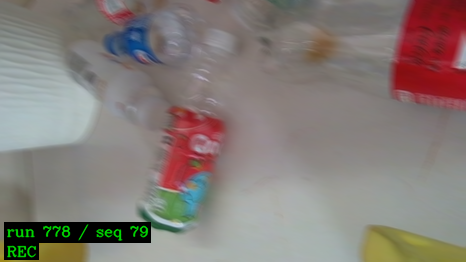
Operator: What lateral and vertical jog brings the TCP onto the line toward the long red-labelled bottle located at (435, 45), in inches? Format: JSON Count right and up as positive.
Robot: {"right_in": 4.2, "up_in": 1.8}
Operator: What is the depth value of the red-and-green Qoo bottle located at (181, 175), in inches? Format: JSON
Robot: {"result_in": 11.4}
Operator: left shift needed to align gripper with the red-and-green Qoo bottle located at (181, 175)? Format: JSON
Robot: {"result": true}
